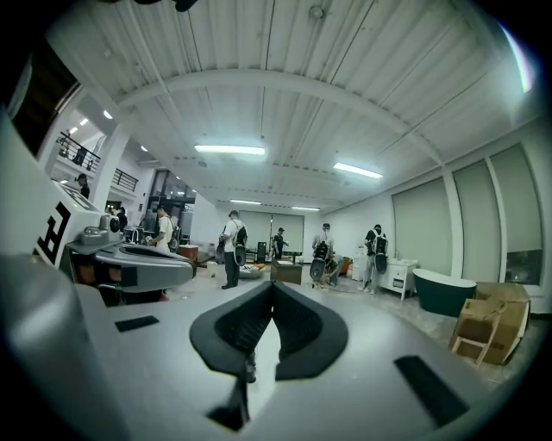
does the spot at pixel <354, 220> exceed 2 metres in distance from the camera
yes
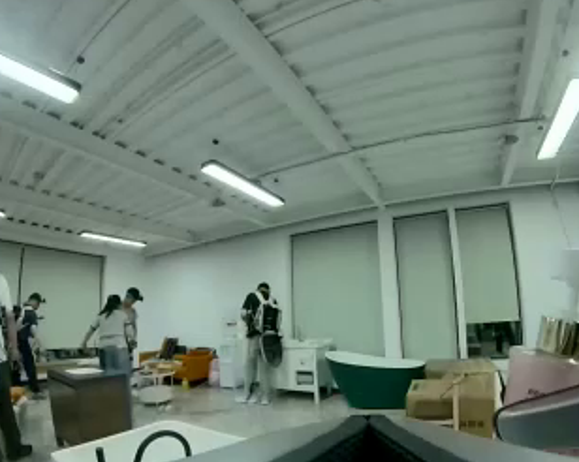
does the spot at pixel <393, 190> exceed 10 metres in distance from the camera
no
